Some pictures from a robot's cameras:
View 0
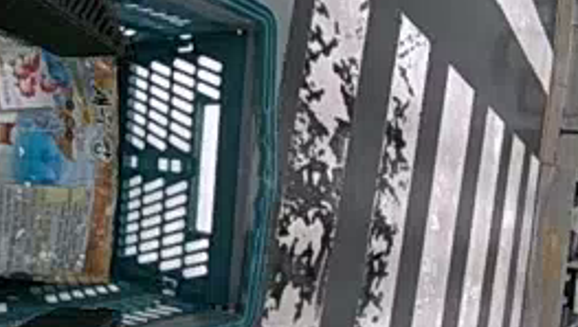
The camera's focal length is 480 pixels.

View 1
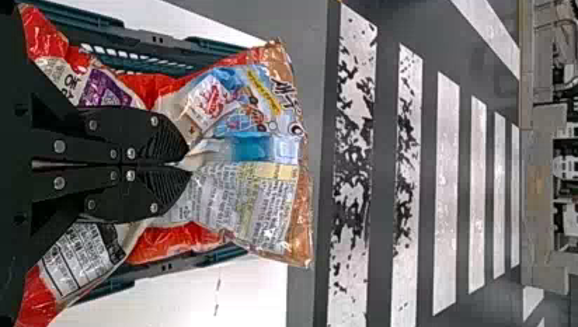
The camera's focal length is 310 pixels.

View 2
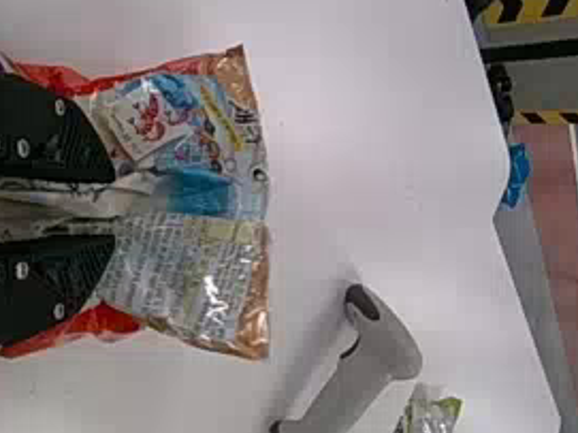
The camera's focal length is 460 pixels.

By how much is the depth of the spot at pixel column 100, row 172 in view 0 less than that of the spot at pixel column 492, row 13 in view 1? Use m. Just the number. 3.75
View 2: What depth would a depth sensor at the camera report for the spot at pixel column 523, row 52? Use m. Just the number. 1.47
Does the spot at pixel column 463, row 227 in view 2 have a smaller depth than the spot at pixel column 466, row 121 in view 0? yes
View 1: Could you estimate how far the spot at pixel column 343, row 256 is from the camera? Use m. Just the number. 1.86
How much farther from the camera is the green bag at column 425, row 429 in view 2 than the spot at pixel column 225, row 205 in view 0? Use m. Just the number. 0.33
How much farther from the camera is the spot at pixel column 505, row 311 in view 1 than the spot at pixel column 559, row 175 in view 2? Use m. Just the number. 0.79
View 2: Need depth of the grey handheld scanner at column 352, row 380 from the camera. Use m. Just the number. 0.40
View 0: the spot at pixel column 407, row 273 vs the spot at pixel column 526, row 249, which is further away spot at pixel column 526, row 249
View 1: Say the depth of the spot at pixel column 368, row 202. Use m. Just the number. 2.04
